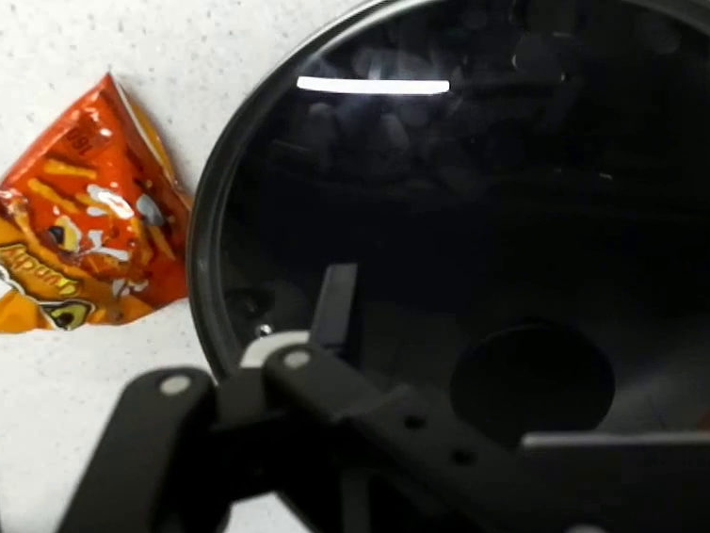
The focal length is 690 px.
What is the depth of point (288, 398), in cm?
10.7
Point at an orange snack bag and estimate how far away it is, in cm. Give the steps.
Location: (91, 228)
Edges: (12, 166), (142, 316)
Apparent span = √((142 − 12)² + (316 − 166)²) = 198 px
True span ≈ 8.7 cm
Depth = focal length × true span ÷ apparent span = 690 × 8.7 ÷ 198 = 30.3 cm
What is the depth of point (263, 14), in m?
0.302
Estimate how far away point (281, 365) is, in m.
0.111
